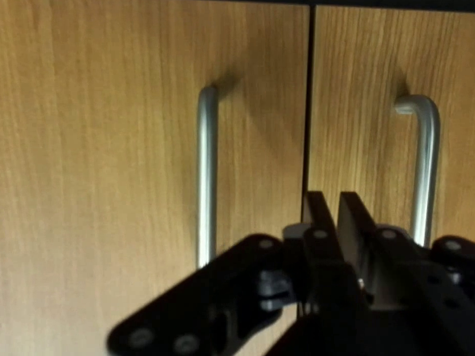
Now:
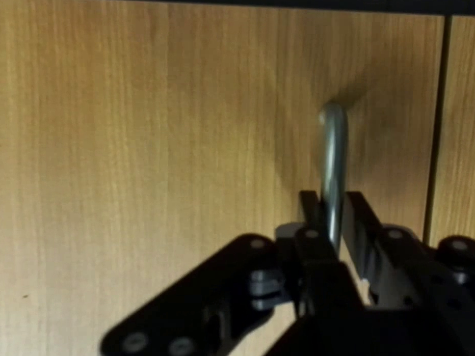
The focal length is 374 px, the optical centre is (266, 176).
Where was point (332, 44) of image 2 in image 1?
[210, 31]
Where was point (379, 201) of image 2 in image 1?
[262, 173]
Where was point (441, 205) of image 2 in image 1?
[316, 174]
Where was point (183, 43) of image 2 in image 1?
[67, 31]
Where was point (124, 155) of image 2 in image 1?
[16, 141]
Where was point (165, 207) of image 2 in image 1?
[61, 189]
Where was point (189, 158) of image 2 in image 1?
[82, 141]
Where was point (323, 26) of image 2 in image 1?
[201, 15]
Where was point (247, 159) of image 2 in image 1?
[138, 140]
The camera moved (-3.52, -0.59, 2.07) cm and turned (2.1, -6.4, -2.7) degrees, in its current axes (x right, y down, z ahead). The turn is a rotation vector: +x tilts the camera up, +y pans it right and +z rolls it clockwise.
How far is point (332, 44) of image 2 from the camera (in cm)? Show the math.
Match in image 1: (210, 31)
Lens distortion: small
Corrected for the turn = (210, 31) rotated by (-2.1, 6.4, 2.7) degrees = (259, 46)
Shift in x = 259 - 332 = -73 px
Pixels from centre = 259 - 266 = -7 px
Depth = (focal length · move right - pixels from centre · move ahead) / shift = (374 · (-3.52) - (-7) · 2.07) / (-73) = (-1316.48 - (-14.49)) / (-73) = -1301.99 / (-73) = 17.8 cm
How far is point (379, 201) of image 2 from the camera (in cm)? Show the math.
Match in image 1: (262, 173)
Lens distortion: small
Corrected for the turn = (262, 173) rotated by (-2.1, 6.4, 2.7) degrees = (304, 188)
Shift in x = 304 - 379 = -75 px
Pixels from centre = 304 - 266 = 38 px
Depth = (focal length · move right - pixels from centre · move ahead) / shift = (374 · (-3.52) - 38 · 2.07) / (-75) = (-1316.48 - 78.66) / (-75) = -1395.14 / (-75) = 18.6 cm
